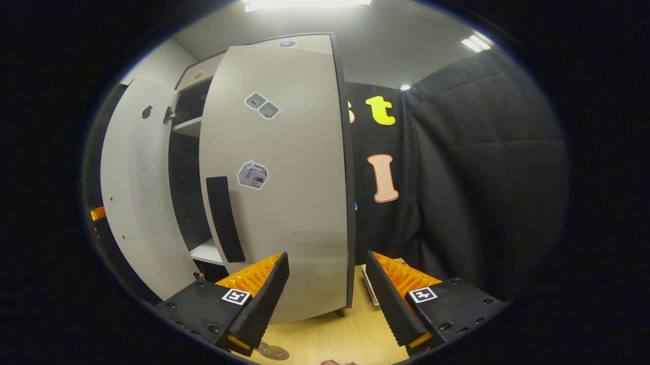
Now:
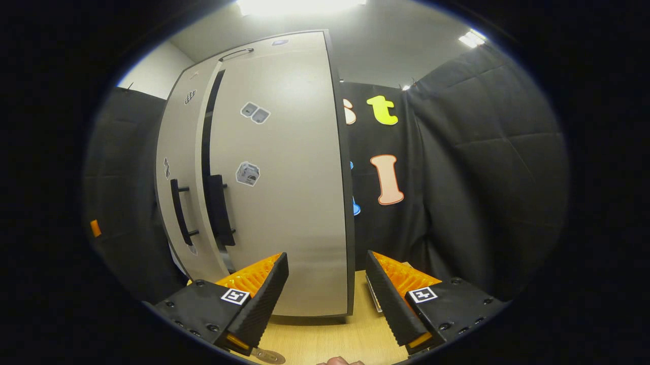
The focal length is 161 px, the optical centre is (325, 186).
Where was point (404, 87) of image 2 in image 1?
[402, 87]
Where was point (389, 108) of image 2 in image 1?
[387, 109]
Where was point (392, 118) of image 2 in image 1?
[390, 119]
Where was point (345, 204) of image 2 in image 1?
[348, 203]
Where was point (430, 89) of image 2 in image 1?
[428, 92]
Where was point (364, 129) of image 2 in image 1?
[362, 128]
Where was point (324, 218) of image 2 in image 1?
[329, 215]
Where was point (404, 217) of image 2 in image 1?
[399, 215]
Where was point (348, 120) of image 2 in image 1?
[350, 120]
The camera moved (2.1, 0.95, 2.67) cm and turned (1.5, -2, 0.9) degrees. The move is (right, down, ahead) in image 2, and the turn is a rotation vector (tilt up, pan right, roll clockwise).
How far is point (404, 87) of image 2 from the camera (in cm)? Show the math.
Match in image 1: (402, 87)
Lens distortion: too large to triangulate
Depth by eye ≈ 95.4 cm
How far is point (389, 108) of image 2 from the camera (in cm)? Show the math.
Match in image 1: (387, 109)
Lens distortion: too large to triangulate
Depth by eye ≈ 94.6 cm
